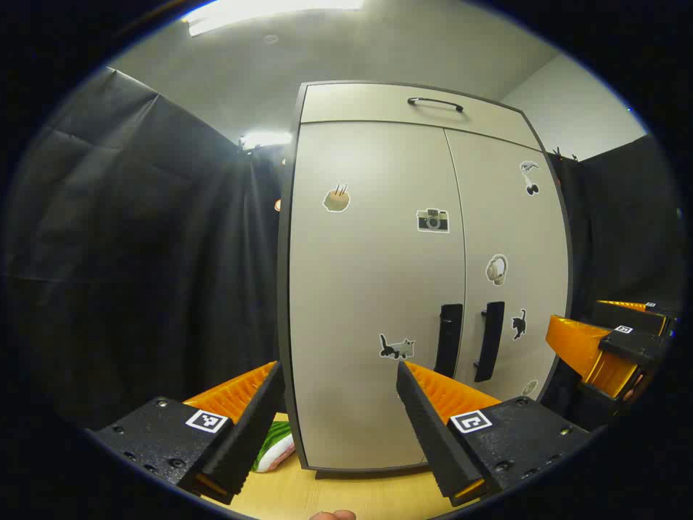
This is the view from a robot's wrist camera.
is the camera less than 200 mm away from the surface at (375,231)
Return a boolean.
false
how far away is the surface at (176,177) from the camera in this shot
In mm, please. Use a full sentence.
The photo places the surface at (176,177) at a depth of 552 mm.
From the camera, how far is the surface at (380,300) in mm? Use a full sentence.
The scene depth at the surface at (380,300) is 297 mm.
